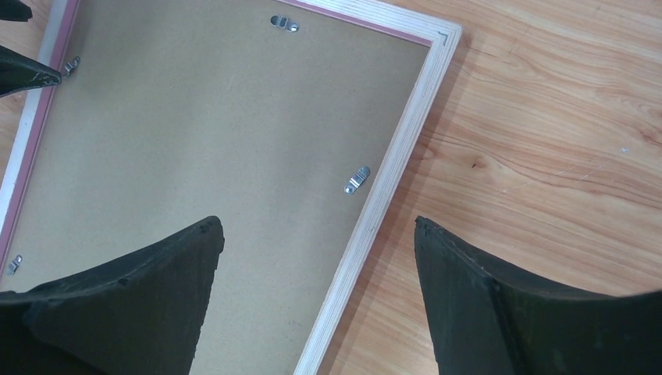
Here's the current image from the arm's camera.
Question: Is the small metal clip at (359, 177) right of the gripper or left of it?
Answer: Right!

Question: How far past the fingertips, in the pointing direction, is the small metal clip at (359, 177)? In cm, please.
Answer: Around 7.8 centimetres forward.

